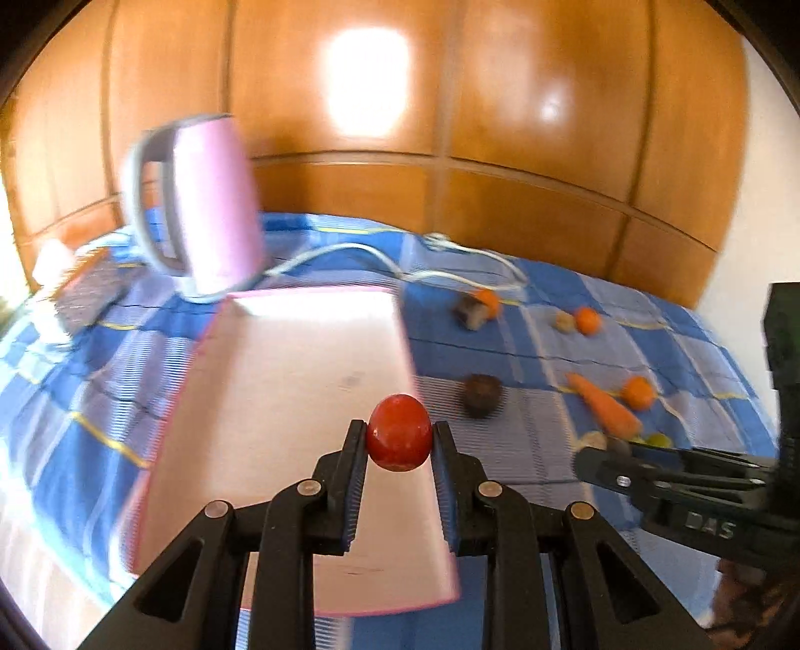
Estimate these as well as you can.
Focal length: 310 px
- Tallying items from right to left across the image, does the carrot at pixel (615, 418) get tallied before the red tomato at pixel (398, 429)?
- yes
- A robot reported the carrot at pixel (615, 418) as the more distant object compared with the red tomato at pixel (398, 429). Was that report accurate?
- yes
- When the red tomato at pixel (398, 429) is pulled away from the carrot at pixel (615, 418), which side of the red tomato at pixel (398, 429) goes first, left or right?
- left
